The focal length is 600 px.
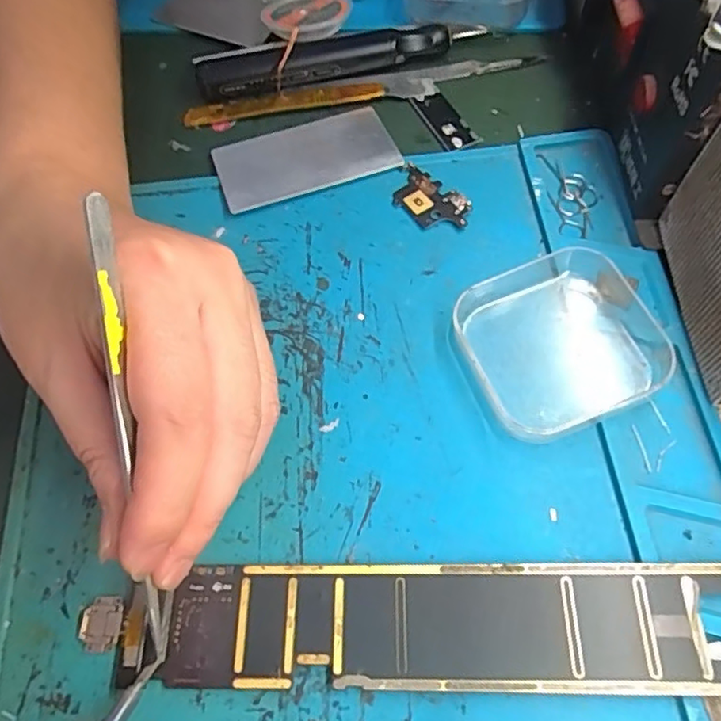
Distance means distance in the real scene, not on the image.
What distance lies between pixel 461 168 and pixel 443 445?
0.130 metres

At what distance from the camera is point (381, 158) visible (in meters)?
0.271

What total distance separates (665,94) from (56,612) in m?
0.271

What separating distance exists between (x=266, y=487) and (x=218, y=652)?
5.3 centimetres

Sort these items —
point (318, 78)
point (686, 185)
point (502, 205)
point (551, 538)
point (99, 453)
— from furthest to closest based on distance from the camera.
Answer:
1. point (318, 78)
2. point (502, 205)
3. point (686, 185)
4. point (551, 538)
5. point (99, 453)

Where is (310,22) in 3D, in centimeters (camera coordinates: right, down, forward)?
(-2.4, -16.3, 29.2)

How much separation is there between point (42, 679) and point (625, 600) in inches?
7.12

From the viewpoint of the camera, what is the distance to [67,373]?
17.8cm

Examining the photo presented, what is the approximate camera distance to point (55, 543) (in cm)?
20.5

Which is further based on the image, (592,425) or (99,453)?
(592,425)

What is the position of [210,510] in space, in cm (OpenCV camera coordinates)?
(-4.4, 4.4, 17.8)

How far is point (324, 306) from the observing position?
242 millimetres

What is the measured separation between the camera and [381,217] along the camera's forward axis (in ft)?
0.860

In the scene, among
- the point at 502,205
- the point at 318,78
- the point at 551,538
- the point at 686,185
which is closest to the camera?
the point at 551,538

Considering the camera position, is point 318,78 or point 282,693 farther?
point 318,78

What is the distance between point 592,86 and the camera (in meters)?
0.285

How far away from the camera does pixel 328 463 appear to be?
0.213 meters

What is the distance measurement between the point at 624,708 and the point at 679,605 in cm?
3.4

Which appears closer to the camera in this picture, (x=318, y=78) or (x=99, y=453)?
(x=99, y=453)

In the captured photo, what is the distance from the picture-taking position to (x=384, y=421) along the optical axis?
0.219 m

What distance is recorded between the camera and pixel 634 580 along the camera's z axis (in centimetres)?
18.5

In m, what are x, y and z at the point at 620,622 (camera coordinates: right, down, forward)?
(0.078, 0.078, 0.181)

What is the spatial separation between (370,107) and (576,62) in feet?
0.334
